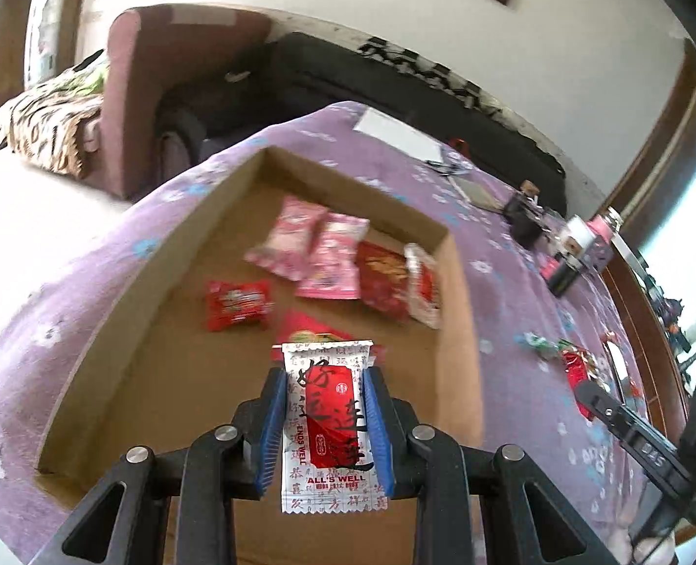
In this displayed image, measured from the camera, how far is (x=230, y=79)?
3.820 ft

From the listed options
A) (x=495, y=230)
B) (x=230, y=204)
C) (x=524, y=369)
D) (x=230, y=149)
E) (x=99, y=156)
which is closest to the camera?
(x=230, y=204)

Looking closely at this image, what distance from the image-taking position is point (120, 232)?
0.174m

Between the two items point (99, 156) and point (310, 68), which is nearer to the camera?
point (99, 156)

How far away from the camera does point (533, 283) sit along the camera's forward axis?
1.317 ft

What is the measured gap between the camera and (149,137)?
3.339 feet

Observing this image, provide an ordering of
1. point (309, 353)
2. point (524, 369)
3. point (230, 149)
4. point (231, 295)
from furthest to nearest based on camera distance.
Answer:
1. point (230, 149)
2. point (524, 369)
3. point (231, 295)
4. point (309, 353)

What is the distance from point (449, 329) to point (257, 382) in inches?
6.10

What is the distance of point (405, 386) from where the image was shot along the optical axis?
0.648 feet

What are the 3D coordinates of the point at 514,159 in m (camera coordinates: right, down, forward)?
(0.915, -0.677, 1.370)

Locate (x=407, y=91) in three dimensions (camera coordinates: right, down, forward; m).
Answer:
(0.318, -0.973, 1.299)

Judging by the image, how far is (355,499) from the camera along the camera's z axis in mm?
88

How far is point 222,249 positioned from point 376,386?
0.157 meters

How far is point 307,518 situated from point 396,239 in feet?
0.851

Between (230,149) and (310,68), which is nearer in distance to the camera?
(230,149)

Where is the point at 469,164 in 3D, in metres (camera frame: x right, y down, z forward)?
(0.295, -0.285, 0.648)

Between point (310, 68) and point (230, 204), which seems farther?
point (310, 68)

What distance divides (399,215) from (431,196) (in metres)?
0.173

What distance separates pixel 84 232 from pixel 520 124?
2.289 meters

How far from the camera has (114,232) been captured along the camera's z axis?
0.173 metres

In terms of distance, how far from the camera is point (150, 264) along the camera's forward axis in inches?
5.44

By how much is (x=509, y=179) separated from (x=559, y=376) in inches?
56.71

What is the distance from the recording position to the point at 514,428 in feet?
0.704
